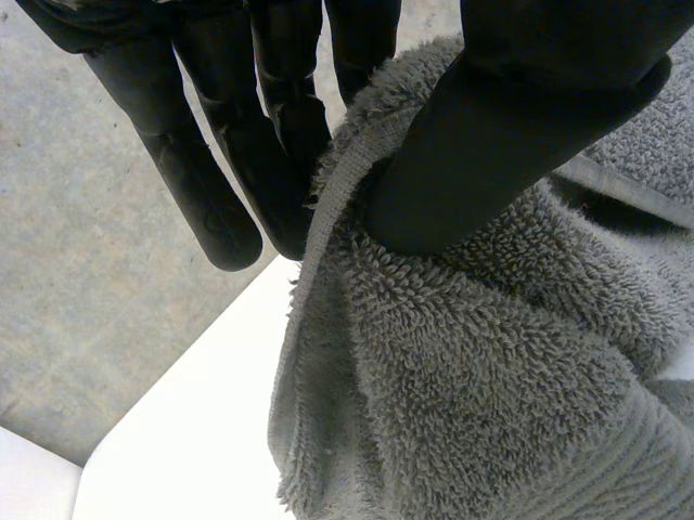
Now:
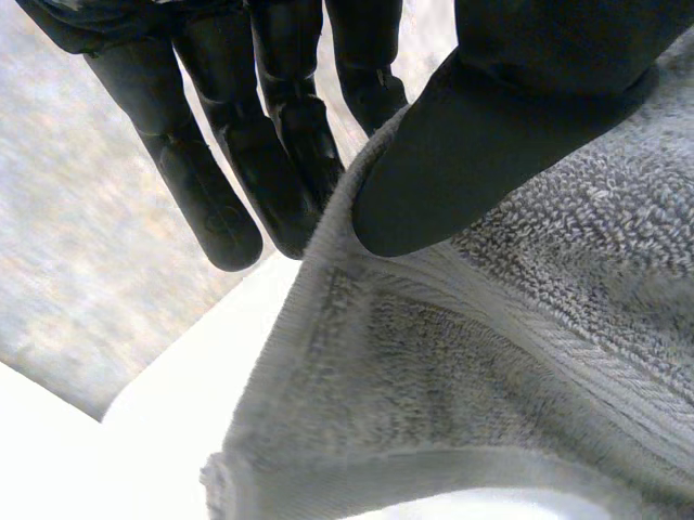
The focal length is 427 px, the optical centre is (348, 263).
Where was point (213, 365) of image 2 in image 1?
[171, 409]
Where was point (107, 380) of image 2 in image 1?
[89, 428]
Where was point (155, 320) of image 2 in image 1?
[128, 370]
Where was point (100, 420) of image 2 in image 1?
[83, 467]
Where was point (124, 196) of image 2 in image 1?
[88, 262]
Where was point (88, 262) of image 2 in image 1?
[61, 323]
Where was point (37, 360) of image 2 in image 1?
[22, 415]
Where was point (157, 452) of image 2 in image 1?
[115, 494]
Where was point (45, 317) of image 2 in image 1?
[26, 376]
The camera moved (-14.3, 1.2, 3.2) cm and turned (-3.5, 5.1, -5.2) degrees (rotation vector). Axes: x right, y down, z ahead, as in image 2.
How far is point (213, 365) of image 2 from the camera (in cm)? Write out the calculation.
Same point in image 1: (171, 409)
Lens distortion: small
Corrected for the turn = (171, 409) rotated by (3.5, -5.1, 5.2) degrees = (116, 367)
Disparity in x = 116 - 213 = -97 px
Pixels from centre = 116 - 348 = -232 px
Depth = (focal length · move right - pixels from centre · move ahead) / disparity = (427 · (-14.3) - (-232) · 3.2) / (-97) = (-6106.1 - (-742.4)) / (-97) = -5363.7 / (-97) = 55.3 cm
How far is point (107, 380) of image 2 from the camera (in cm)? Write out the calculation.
Same point in image 1: (89, 428)
Lens distortion: small
Corrected for the turn = (89, 428) rotated by (3.5, -5.1, 5.2) degrees = (26, 381)
Disparity in x = 26 - 107 = -81 px
Pixels from centre = 26 - 348 = -322 px
Depth = (focal length · move right - pixels from centre · move ahead) / disparity = (427 · (-14.3) - (-322) · 3.2) / (-81) = (-6106.1 - (-1030.4)) / (-81) = -5075.7 / (-81) = 62.7 cm
